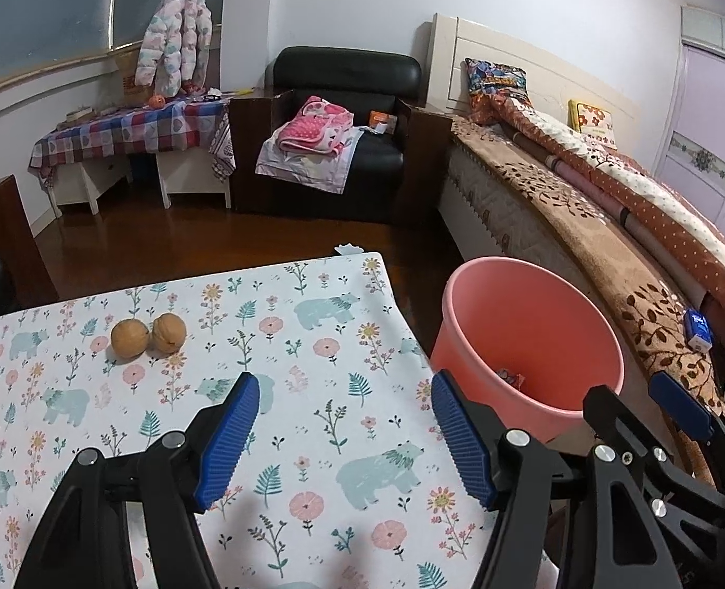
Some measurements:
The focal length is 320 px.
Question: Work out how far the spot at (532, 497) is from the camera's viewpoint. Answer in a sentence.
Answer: Its depth is about 53 mm.

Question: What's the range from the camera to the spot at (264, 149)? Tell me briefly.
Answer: Depth: 1145 mm.

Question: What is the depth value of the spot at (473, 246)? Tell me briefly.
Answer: Close to 1053 mm.

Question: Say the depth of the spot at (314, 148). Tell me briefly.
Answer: 1124 mm, roughly.

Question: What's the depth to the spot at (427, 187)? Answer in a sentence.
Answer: It's roughly 1305 mm from the lens.

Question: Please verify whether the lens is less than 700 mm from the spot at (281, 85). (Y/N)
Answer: N

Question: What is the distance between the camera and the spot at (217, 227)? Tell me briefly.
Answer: About 1284 mm.

